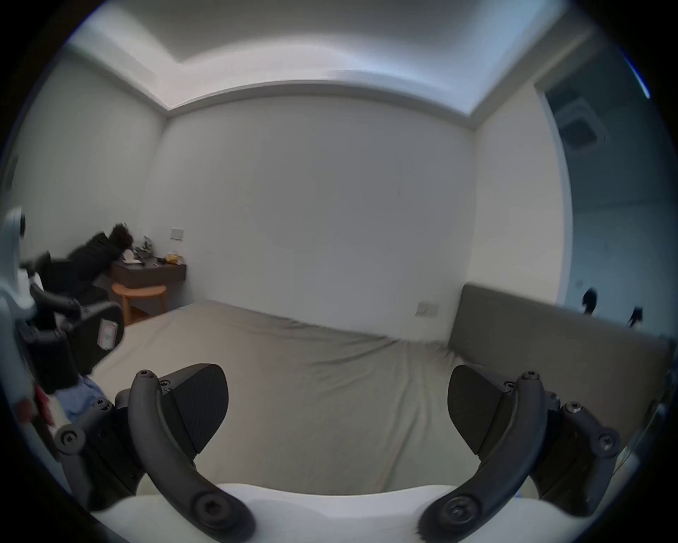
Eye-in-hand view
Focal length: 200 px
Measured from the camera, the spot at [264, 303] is 1.43 meters away.
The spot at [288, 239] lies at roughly 1.39 meters from the camera.
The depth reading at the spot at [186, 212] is 1.38 meters.
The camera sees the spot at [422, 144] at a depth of 1.31 meters.
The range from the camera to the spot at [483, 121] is 1.09 meters.
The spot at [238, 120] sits 1.31 meters from the camera.
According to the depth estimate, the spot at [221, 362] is 0.72 meters from the camera.
